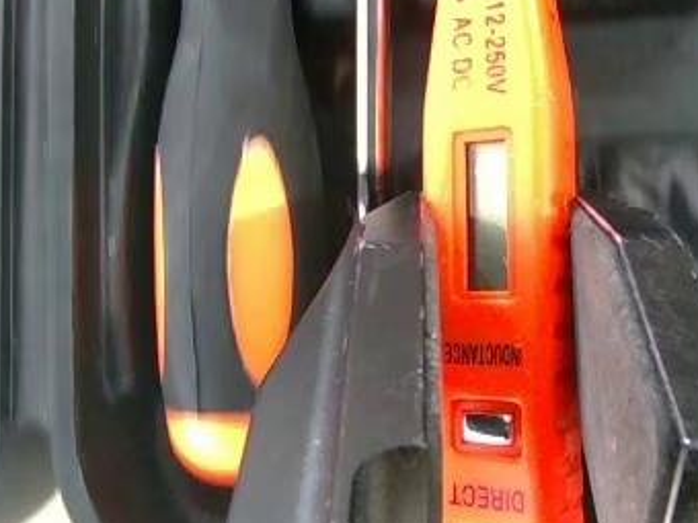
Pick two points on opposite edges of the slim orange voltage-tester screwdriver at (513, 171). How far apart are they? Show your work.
Actual size ≈ 1.8 cm
Endpoints: (423, 173), (575, 170)
Size in pixels = √((575 - 423)² + (173 - 170)²) = 152 px
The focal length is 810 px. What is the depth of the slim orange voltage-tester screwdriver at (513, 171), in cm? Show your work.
Distance = focal length · actual size / size in pixels = 810 · 1.8 / 152 = 9.6 cm
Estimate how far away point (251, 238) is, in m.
0.104
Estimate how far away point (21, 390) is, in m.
0.112
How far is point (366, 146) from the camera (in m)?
0.116
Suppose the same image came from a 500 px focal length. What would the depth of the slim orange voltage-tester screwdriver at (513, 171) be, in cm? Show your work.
Distance = focal length · actual size / size in pixels = 500 · 1.8 / 152 = 5.9 cm
